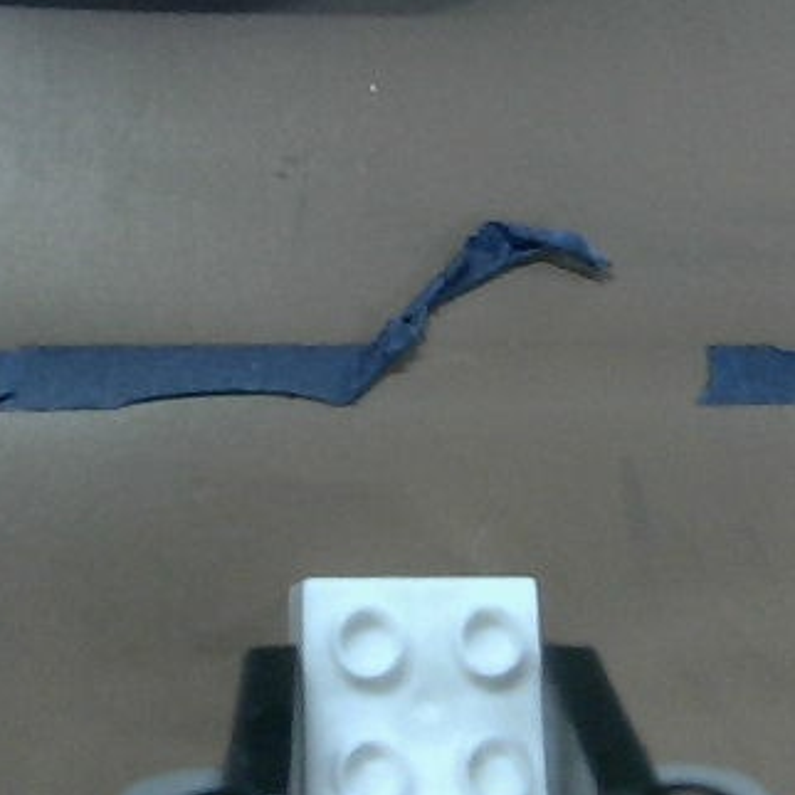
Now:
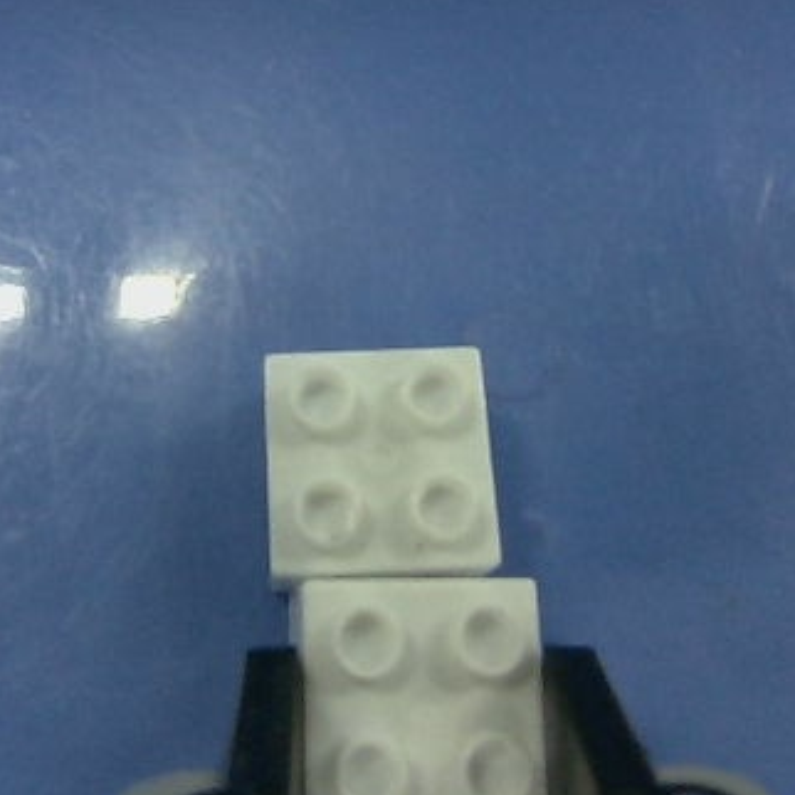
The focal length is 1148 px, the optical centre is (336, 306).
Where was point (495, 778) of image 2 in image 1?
moved
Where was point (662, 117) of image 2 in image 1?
out of view
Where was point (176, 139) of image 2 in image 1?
out of view
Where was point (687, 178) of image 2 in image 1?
out of view
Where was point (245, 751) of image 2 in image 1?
on the gripper
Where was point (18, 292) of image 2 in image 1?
out of view
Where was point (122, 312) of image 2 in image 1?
out of view
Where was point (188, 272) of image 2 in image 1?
out of view
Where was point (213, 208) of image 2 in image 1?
out of view
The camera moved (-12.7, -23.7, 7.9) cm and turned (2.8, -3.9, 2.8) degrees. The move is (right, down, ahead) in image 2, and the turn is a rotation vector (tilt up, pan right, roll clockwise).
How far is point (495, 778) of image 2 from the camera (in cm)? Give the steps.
Match in image 1: it moved, so can't triangulate
Depth by eye ≈ 14.4 cm
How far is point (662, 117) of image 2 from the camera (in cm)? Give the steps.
Match in image 1: out of view, so can't triangulate
Depth by eye ≈ 20.6 cm
